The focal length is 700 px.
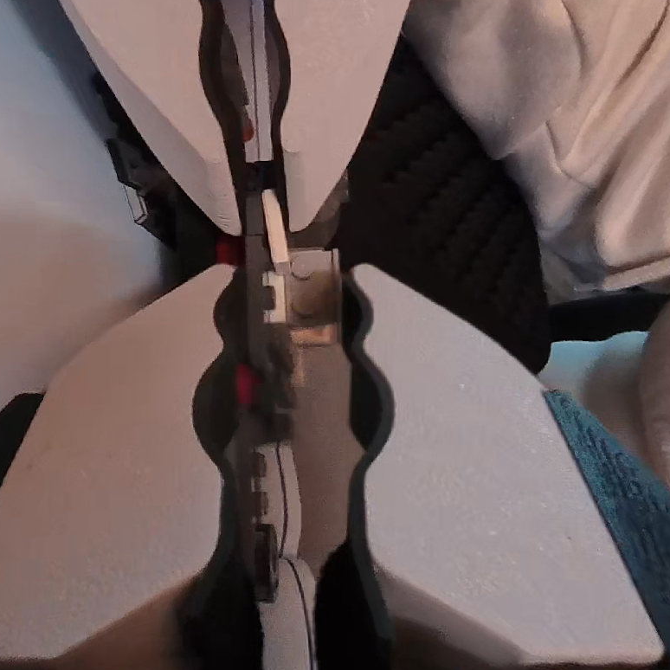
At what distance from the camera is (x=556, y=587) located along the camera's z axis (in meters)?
0.070

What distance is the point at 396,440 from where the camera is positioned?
0.284ft

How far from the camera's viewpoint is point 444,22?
0.262 meters

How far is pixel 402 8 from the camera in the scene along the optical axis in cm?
12.0

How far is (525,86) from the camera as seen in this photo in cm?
27.5

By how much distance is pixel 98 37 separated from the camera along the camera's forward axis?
0.118 m

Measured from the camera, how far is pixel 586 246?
347 mm

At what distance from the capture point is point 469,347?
104 mm
